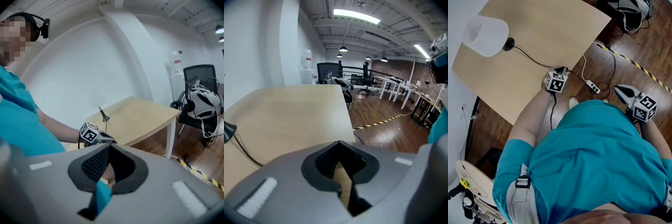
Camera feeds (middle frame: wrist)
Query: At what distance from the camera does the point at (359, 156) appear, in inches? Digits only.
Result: 2.6
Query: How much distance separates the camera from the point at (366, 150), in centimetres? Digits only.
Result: 7.3
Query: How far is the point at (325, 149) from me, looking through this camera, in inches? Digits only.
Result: 3.1
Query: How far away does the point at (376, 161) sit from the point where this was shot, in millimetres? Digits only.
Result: 52
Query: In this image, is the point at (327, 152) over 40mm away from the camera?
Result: yep
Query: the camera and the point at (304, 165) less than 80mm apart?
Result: yep
